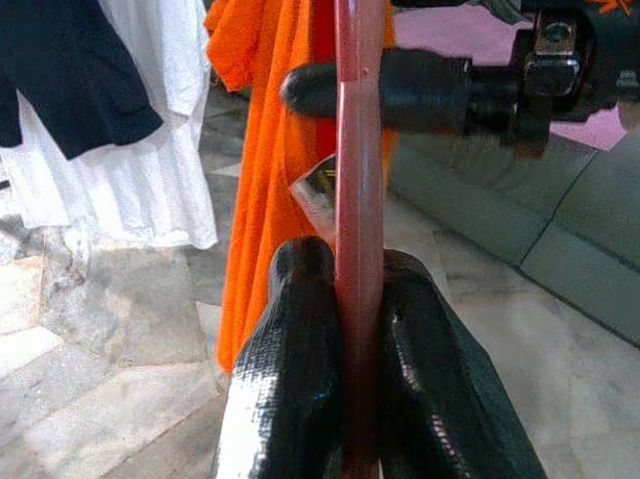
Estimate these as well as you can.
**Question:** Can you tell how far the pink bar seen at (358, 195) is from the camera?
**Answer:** ~7.2 cm

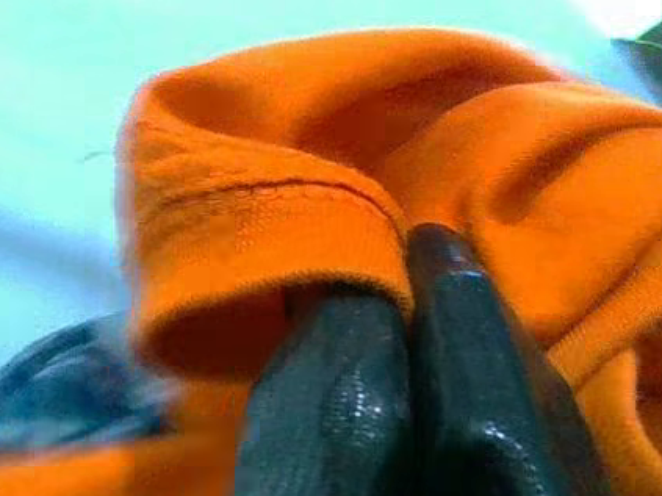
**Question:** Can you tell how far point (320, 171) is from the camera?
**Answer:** ~7.9 cm

